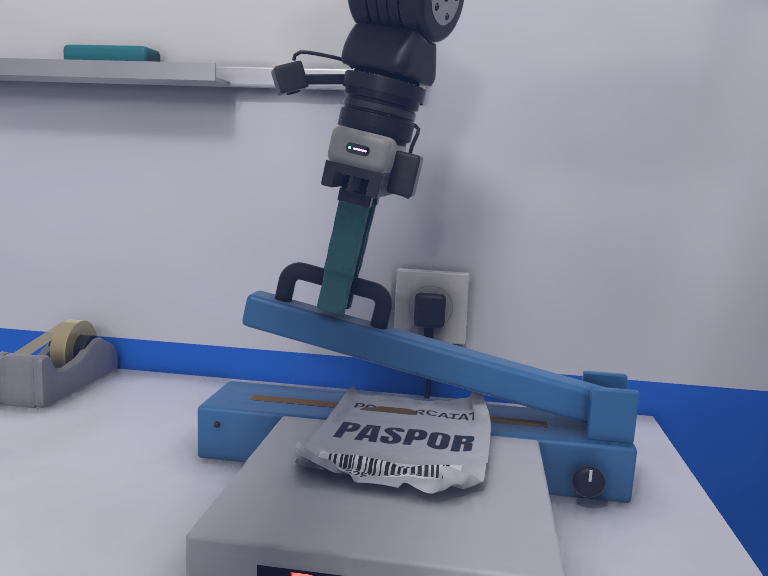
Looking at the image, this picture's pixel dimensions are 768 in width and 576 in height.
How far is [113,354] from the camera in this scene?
840mm

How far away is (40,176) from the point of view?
83.3 cm

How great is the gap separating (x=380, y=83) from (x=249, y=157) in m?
0.30

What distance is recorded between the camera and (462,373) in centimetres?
58.1

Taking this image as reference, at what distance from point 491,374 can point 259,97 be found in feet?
1.40

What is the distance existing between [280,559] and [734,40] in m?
0.67

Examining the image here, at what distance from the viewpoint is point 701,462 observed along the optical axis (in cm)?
77.4

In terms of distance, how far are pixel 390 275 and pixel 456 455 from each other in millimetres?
311

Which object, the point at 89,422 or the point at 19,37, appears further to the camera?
the point at 19,37

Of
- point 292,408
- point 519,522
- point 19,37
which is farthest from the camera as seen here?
point 19,37

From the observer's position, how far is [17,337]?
0.88 meters

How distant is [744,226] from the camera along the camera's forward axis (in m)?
0.72

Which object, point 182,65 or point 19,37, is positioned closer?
point 182,65

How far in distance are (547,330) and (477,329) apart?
0.261 ft

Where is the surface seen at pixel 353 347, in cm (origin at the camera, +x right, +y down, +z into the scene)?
(-2.7, 5.2, 59.1)

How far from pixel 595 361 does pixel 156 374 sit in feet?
1.75

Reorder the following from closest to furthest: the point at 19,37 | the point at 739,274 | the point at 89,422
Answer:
the point at 89,422
the point at 739,274
the point at 19,37

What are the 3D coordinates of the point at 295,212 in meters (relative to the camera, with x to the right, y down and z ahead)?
(-0.104, -0.089, 0.794)

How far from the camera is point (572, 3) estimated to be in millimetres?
713

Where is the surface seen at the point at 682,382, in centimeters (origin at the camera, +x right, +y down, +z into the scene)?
(33.8, 10.7, 76.2)

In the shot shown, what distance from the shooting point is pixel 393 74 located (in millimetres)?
536

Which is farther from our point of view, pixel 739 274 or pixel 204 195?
pixel 204 195

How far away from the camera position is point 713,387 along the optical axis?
758 millimetres
